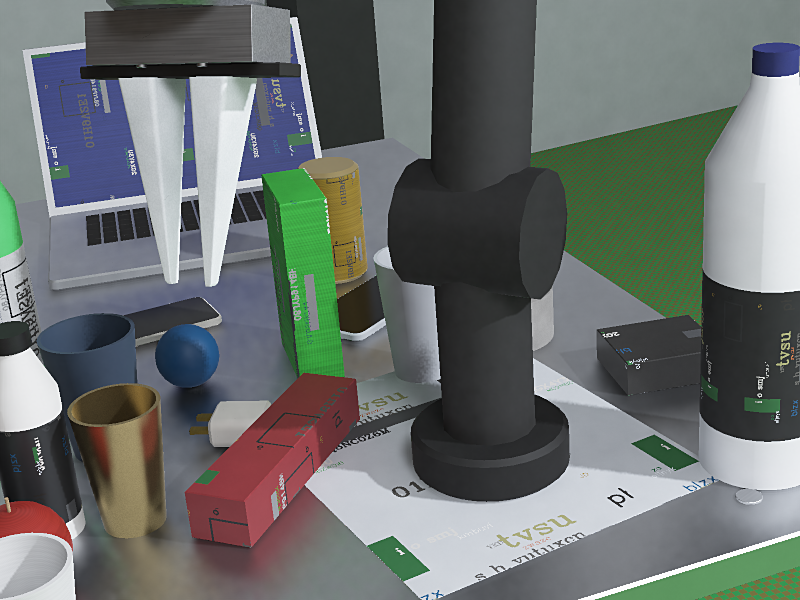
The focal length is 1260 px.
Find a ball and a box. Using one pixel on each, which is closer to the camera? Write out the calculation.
Ball: at (187, 355), depth ≈ 110.2 cm
Box: at (272, 460), depth ≈ 92.4 cm
Compare the depths: 92.4 < 110.2
Answer: box
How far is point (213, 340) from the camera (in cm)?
112.5
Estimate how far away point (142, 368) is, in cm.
117.9
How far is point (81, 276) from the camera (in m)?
1.378
